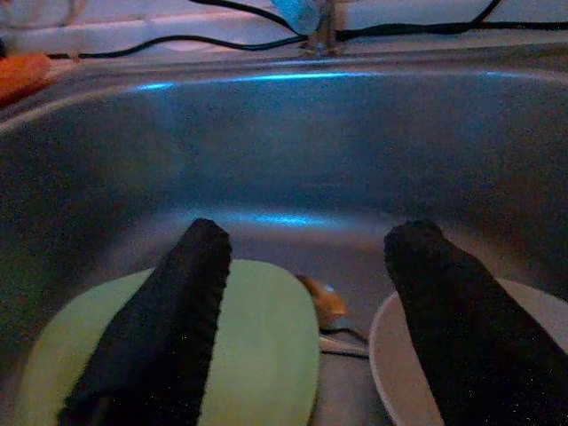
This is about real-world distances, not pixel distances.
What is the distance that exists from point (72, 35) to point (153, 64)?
14.2 centimetres

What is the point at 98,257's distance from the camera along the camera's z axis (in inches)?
13.79

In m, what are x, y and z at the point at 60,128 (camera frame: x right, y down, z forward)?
(-0.194, -0.070, 0.312)

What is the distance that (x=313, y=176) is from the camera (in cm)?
36.3

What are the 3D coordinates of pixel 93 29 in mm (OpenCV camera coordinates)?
(-223, -211, 422)

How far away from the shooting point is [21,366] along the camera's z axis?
0.27 m

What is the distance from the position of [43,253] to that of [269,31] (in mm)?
304

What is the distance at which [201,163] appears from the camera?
37.7 cm

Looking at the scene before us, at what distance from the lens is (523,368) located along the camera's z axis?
0.06 m

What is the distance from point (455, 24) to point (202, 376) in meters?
0.40

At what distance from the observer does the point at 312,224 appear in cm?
37.9

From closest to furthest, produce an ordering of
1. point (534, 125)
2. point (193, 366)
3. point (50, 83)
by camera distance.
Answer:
point (193, 366), point (534, 125), point (50, 83)

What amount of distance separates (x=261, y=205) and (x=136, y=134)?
0.476 ft

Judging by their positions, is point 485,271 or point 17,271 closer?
point 485,271

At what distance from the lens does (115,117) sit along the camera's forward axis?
1.115ft

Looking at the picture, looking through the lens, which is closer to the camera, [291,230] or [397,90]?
[397,90]

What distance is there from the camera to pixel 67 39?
1.414 ft
